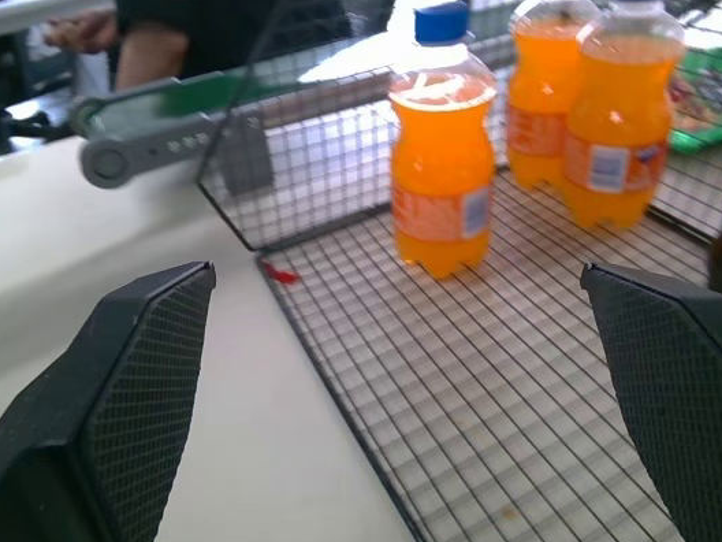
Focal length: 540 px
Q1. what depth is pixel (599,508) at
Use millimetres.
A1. From the lens, pixel (599,508) is about 229 millimetres away.

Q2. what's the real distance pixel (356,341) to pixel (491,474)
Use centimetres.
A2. The real-world distance between pixel (356,341) and pixel (491,474) is approximately 10.3 centimetres.

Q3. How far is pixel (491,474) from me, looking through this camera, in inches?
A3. The camera sees pixel (491,474) at a depth of 9.6 inches.

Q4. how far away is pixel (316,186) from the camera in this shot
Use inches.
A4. Seen from the camera, pixel (316,186) lies at a depth of 17.4 inches.

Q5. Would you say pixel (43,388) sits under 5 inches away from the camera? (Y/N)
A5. Y

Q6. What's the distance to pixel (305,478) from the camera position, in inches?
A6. Pixel (305,478) appears at a camera distance of 9.9 inches.

